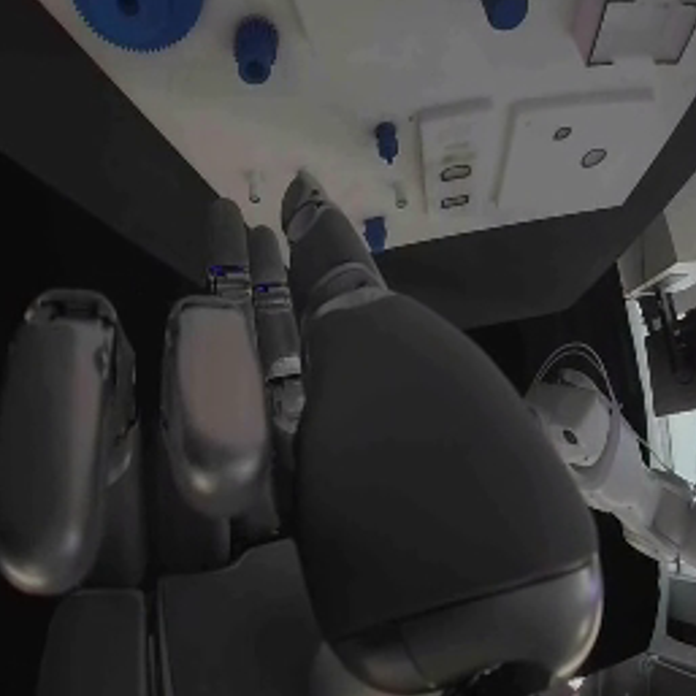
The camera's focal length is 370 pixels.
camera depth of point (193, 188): 25 centimeters
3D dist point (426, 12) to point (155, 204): 24 centimeters
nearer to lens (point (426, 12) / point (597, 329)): point (426, 12)
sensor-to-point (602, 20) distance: 12 centimeters
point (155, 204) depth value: 27 centimeters
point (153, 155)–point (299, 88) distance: 11 centimeters
